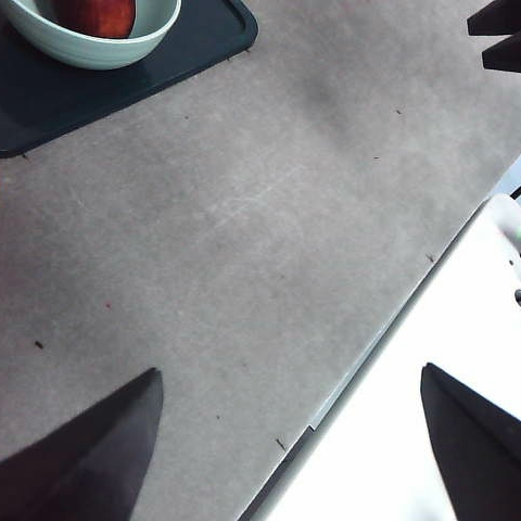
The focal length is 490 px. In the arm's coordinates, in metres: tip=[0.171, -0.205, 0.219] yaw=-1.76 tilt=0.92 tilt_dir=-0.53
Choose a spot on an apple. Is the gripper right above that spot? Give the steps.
Apple: pixel (105, 18)
Spot straight below the gripper: (156, 464)
Offset right in the picture: about -0.077 m
Offset up in the picture: about 0.266 m
Picture right, in the arm's axes = (cos(yaw), sin(yaw)) = (cos(-1.76), sin(-1.76)) = (-0.188, -0.982)
Picture up, in the arm's axes = (-sin(yaw), cos(yaw)) = (0.982, -0.188)
Move = offset right * picture right + offset up * picture up = -0.077 * (-0.188, -0.982) + 0.266 * (0.982, -0.188) = (0.276, 0.026) m
Goal = tip + move = (0.171, -0.205) + (0.276, 0.026) = (0.447, -0.179) m
Length of the move = sqrt(0.276^2 + 0.026^2) = 0.277 m
Lined up (within 0.02 m)? 0.277 >= 0.02, so no
